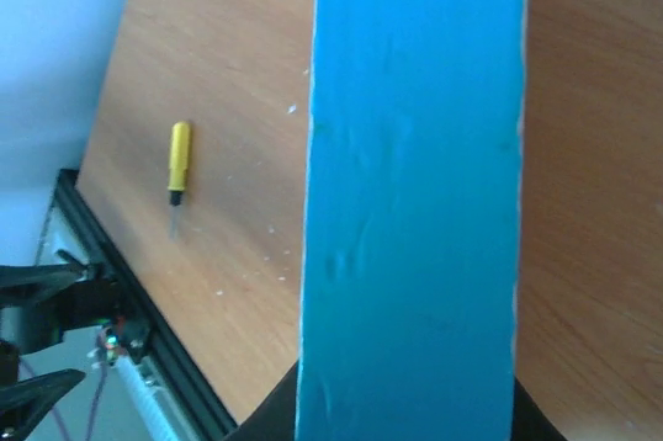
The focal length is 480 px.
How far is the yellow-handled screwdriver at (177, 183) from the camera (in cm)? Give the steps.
Actual span ≈ 14.2 cm
Endpoints: (175, 237), (181, 121)
Apparent span = sqrt((181 - 175)^2 + (237 - 121)^2) = 116 px
Distance from the camera = focal length * actual span / apparent span = 480 * 14.2 / 116 = 58.8 cm
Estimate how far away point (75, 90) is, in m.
0.781
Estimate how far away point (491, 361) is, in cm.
5.9
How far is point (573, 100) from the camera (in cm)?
30.8
